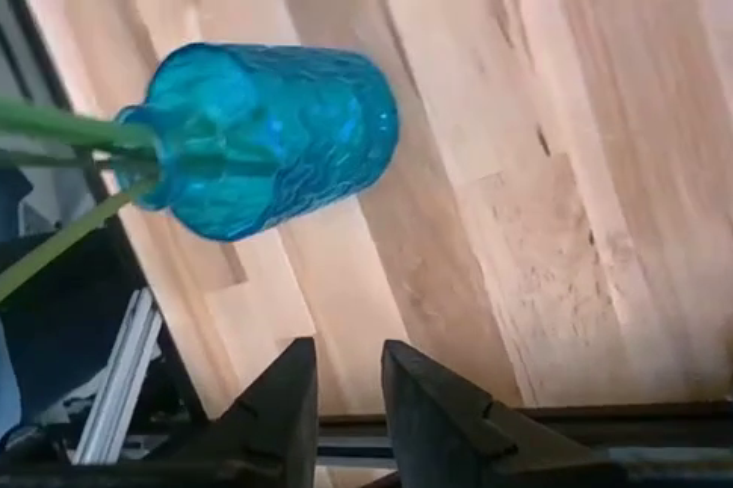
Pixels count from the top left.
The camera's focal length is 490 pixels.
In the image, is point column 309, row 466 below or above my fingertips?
below
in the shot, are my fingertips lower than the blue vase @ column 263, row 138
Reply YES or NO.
YES
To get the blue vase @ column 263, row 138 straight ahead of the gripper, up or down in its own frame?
up
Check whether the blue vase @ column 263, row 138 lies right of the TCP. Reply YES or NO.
NO
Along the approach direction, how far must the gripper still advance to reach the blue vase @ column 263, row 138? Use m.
0.056 meters
